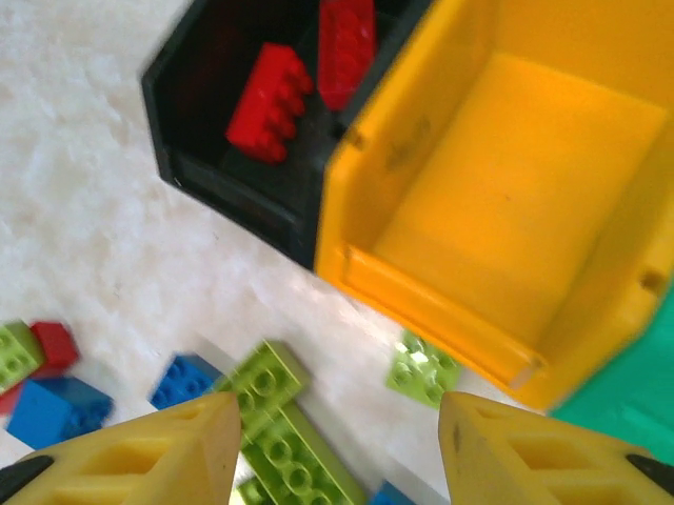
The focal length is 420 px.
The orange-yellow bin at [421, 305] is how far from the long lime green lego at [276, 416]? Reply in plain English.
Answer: Roughly 0.096m in a straight line.
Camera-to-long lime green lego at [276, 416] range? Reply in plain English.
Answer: It's roughly 0.214m from the lens.
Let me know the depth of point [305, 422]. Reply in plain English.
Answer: About 0.221m.
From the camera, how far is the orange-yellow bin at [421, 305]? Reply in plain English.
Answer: Its depth is about 0.185m.
